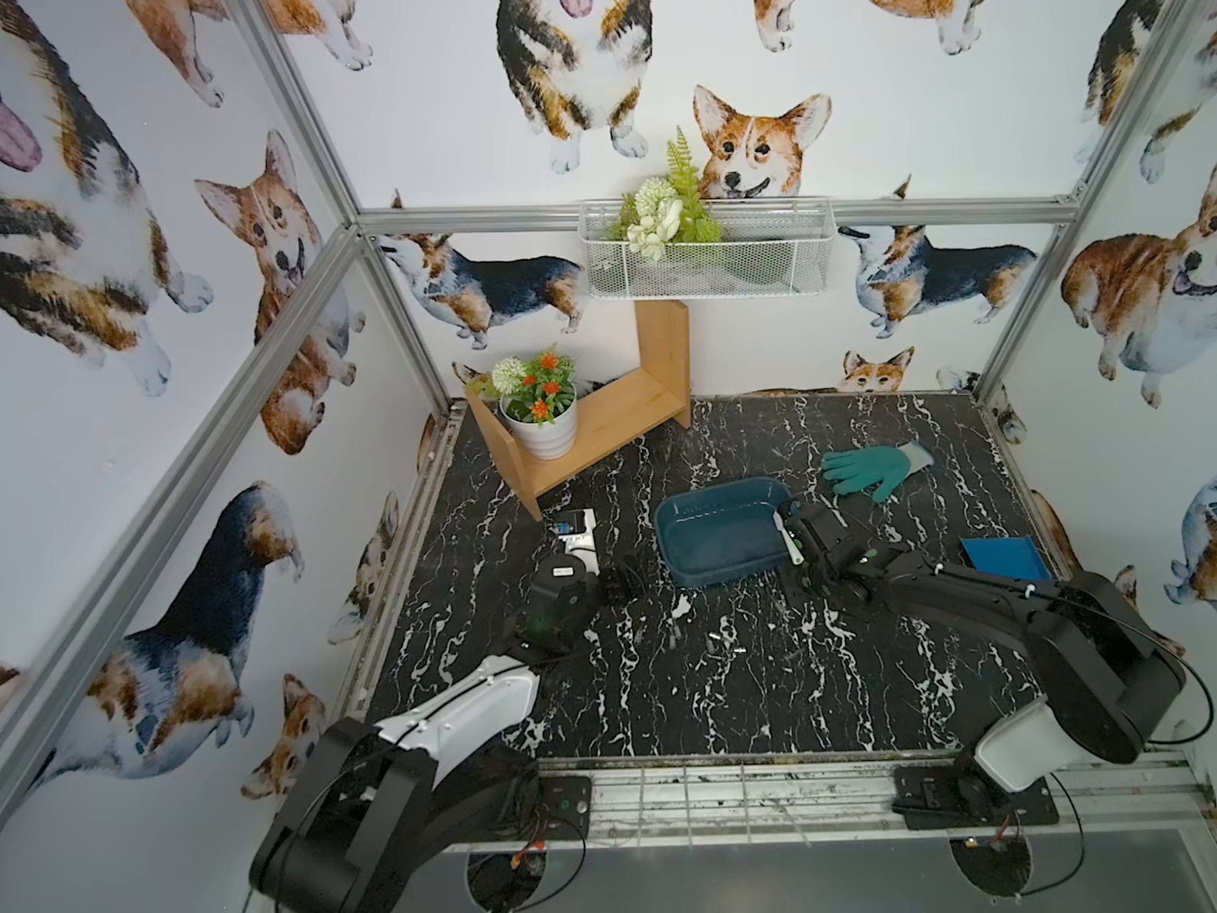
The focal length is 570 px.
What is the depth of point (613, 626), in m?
0.92
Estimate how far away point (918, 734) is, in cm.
81.5
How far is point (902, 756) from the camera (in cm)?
80.7
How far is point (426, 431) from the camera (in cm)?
122.0
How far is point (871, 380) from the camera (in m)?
1.27
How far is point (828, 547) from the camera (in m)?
0.71
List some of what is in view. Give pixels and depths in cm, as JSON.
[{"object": "wooden shelf", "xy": [620, 409], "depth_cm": 116.2}, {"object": "green work glove", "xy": [886, 469], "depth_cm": 110.1}, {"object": "white pot with flowers", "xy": [537, 395], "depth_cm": 94.3}]
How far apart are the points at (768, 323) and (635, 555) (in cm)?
58.4
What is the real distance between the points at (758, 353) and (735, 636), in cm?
58.8
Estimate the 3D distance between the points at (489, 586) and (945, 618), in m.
0.72
